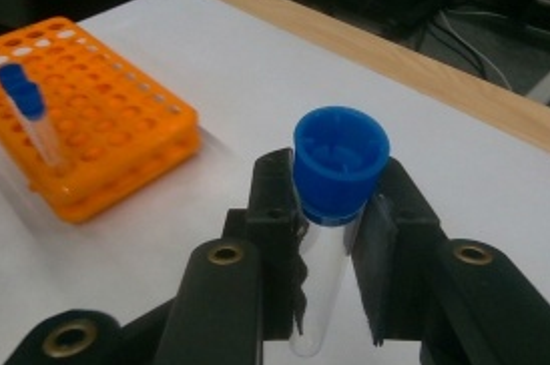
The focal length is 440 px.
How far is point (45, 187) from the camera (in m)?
0.292
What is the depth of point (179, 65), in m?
0.480
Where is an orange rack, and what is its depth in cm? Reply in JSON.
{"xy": [81, 129], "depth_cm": 33.3}
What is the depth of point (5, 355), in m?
0.258
